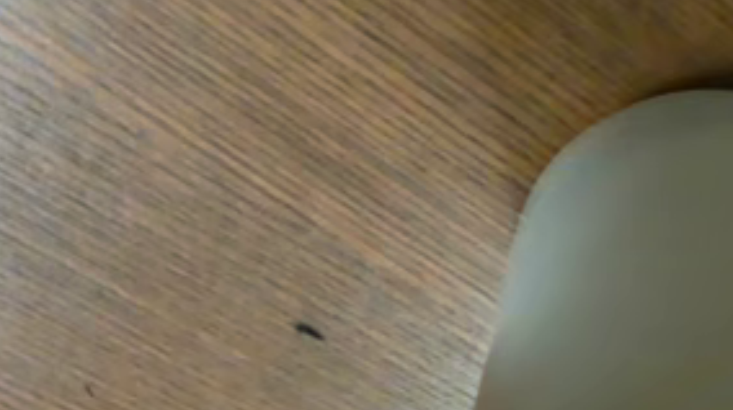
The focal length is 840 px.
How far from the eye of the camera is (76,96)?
0.15 meters

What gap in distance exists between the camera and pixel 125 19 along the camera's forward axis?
0.14m

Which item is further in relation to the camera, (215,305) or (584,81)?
(215,305)

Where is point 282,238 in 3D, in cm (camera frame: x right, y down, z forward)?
(-1.4, 0.6, 15.3)

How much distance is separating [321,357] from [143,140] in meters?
0.05

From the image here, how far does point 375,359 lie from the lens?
6.43 inches

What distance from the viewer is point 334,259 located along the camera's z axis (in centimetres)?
15.3

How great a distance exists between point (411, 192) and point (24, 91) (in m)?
0.07

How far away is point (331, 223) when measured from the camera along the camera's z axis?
0.15 meters

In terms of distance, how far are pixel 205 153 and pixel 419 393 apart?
0.06 meters

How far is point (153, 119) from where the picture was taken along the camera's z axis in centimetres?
14.5

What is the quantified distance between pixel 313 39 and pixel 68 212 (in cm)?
5.7

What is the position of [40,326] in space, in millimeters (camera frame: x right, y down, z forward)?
(-62, 23, 172)

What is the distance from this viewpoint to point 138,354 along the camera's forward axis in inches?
6.75

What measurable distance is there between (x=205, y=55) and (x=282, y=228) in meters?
0.03

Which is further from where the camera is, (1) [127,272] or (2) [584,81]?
(1) [127,272]

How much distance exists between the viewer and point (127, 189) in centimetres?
15.3

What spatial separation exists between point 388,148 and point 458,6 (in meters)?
0.03

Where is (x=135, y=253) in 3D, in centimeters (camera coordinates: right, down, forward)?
(-4.1, 0.9, 16.0)

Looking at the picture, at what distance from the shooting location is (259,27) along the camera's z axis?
0.13m
